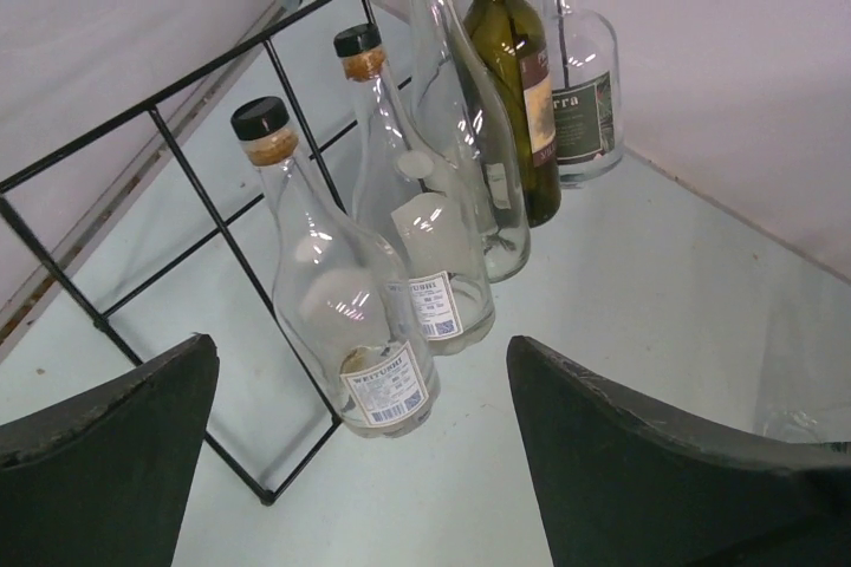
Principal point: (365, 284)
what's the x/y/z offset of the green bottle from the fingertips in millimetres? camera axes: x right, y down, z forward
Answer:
[122, -214, 257]
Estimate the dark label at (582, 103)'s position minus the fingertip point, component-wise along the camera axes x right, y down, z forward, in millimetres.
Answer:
[205, -188, 324]
